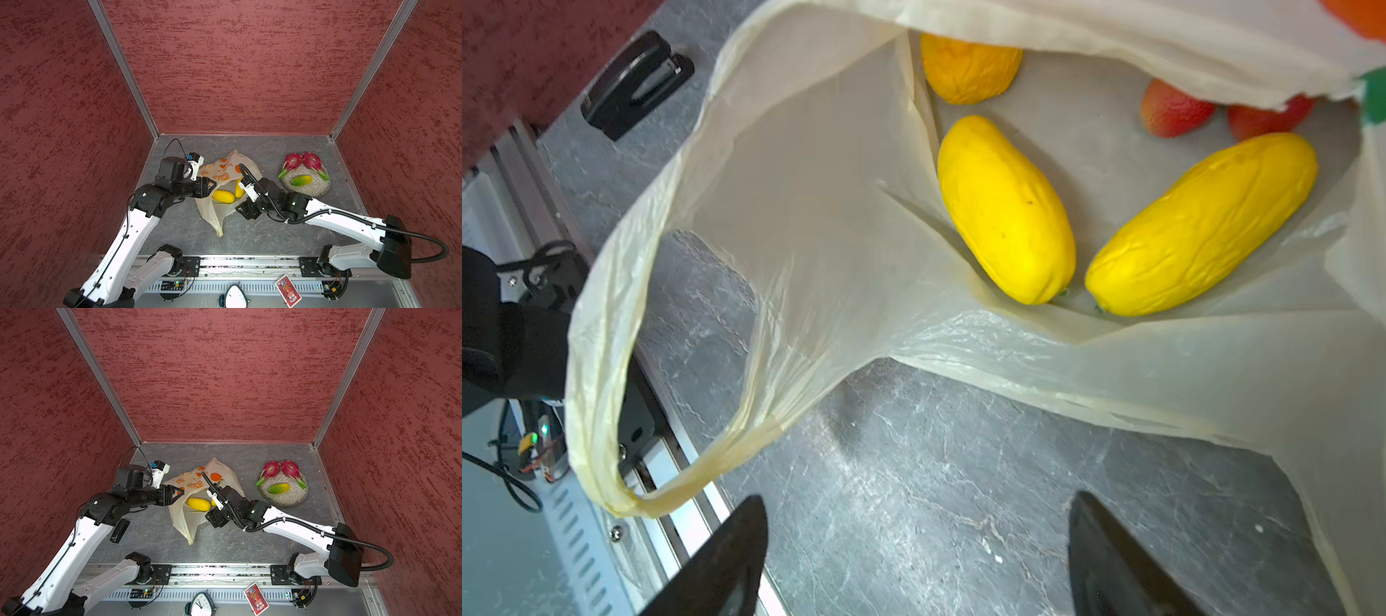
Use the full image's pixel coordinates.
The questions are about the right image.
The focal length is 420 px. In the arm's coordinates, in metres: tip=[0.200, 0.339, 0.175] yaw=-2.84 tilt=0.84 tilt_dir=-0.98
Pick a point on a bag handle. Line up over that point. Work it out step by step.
Bag handle: at (595, 372)
Spot straight below the gripper: (997, 475)
Gap right in the image ≈ -0.115 m
Gap up in the image ≈ 0.037 m
Image right, in the arm's axes = (cos(yaw), sin(yaw)) = (cos(-2.84), sin(-2.84)) = (-0.955, -0.297)
Image up, in the arm's axes = (-sin(yaw), cos(yaw)) = (0.297, -0.955)
Move = gap right × image right + gap up × image up = -0.115 × (-0.955, -0.297) + 0.037 × (0.297, -0.955) = (0.121, -0.001) m
Goal = tip + move = (0.200, 0.339) + (0.121, -0.001) = (0.321, 0.338) m
Length of the move = √(0.121² + (-0.001)²) = 0.121 m
Lined up before moving (within 0.02 m)? 0.121 ≥ 0.02, so no
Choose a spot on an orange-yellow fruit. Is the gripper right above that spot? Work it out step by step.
Orange-yellow fruit: at (967, 71)
Spot straight below the gripper: (997, 475)
Gap right in the image ≈ -0.001 m
Gap up in the image ≈ 0.225 m
Image right, in the arm's axes = (cos(yaw), sin(yaw)) = (cos(-2.84), sin(-2.84)) = (-0.955, -0.297)
Image up, in the arm's axes = (-sin(yaw), cos(yaw)) = (0.297, -0.955)
Move = gap right × image right + gap up × image up = -0.001 × (-0.955, -0.297) + 0.225 × (0.297, -0.955) = (0.068, -0.215) m
Goal = tip + move = (0.200, 0.339) + (0.068, -0.215) = (0.268, 0.124) m
Length of the move = √(0.068² + (-0.215)²) = 0.225 m
Lined up (within 0.02 m)? 0.225 ≥ 0.02, so no
